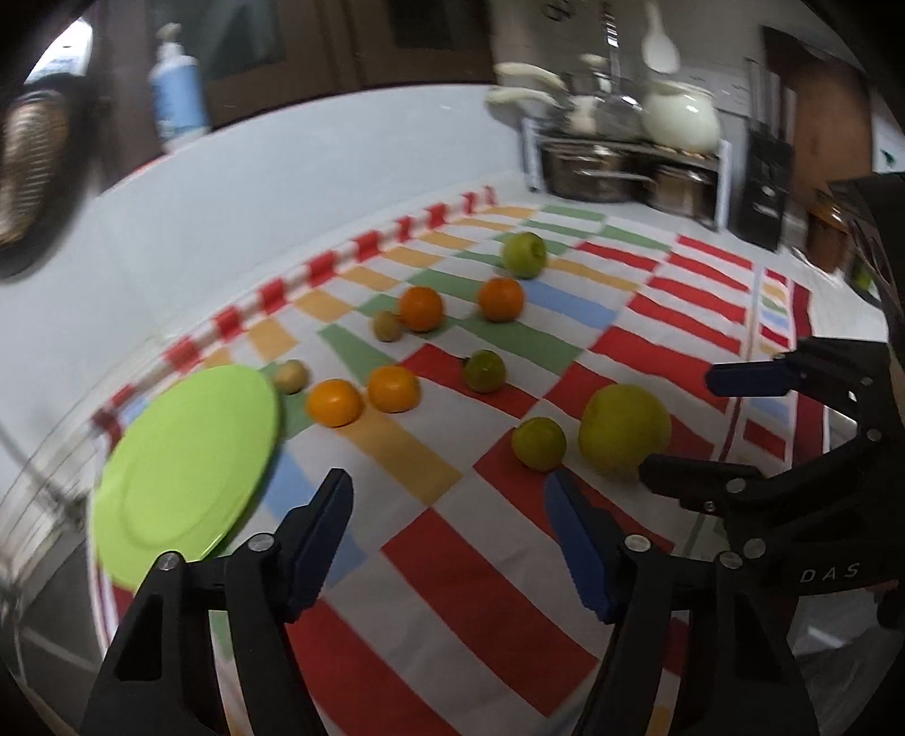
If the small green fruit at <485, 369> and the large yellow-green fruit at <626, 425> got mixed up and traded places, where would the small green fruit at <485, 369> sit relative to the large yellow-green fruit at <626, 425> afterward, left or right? right
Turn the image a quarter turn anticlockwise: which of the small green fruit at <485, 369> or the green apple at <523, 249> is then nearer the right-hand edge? the small green fruit
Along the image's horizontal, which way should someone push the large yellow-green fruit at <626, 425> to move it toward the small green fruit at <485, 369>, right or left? left
